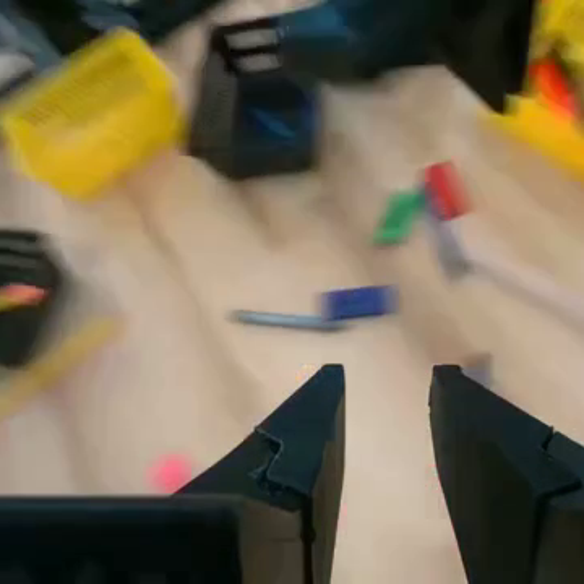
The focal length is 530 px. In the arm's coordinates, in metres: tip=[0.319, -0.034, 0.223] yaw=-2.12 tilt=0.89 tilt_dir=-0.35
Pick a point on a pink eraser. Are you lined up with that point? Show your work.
Pink eraser: pixel (172, 471)
Spot straight below the gripper: (453, 519)
Gap right in the image ≈ -0.184 m
Gap up in the image ≈ 0.032 m
Image right, in the arm's axes = (cos(yaw), sin(yaw)) = (cos(-2.12), sin(-2.12)) = (-0.522, -0.853)
Image up, in the arm's axes = (-sin(yaw), cos(yaw)) = (0.853, -0.522)
Move = gap right × image right + gap up × image up = -0.184 × (-0.522, -0.853) + 0.032 × (0.853, -0.522) = (0.123, 0.140) m
Target = tip + move = (0.319, -0.034) + (0.123, 0.140) = (0.442, 0.106) m
Distance to move = √(0.123² + 0.140²) = 0.186 m
Lined up (within 0.02 m)? 0.186 ≥ 0.02, so no
